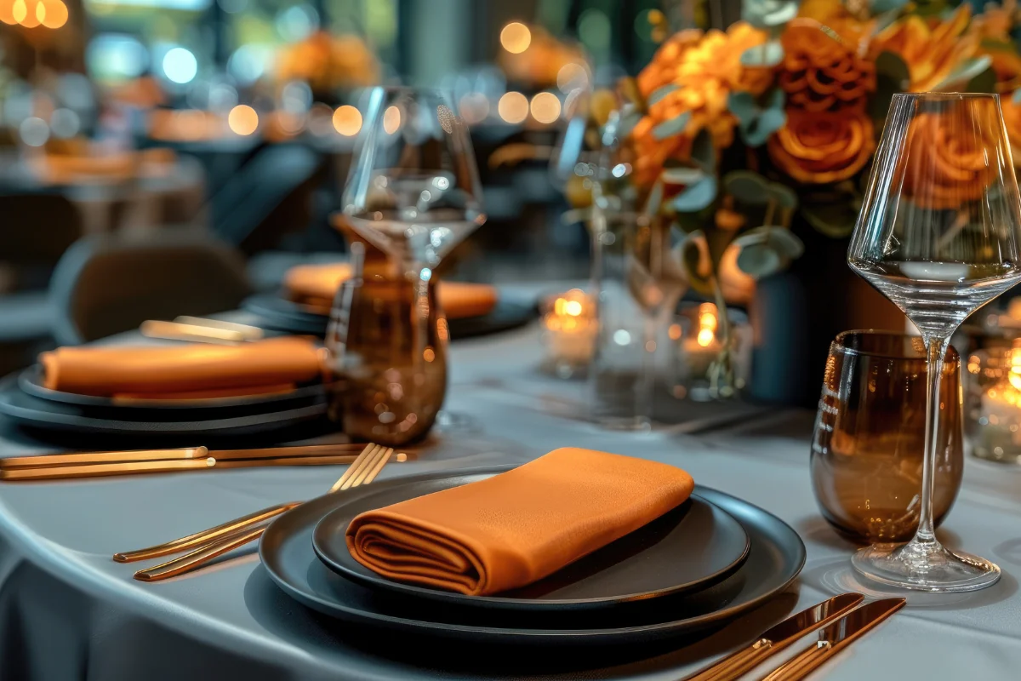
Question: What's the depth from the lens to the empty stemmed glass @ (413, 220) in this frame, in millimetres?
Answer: Maybe 1177 mm.

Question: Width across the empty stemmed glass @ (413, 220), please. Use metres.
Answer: Best guess: 0.094 m.

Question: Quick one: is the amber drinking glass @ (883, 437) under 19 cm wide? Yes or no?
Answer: yes

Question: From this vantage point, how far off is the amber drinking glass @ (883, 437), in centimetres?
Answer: Close to 92.0 cm.

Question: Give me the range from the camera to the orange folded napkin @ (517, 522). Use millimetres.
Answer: Estimated at 825 mm.

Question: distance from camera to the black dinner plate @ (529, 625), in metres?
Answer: About 0.782 m.

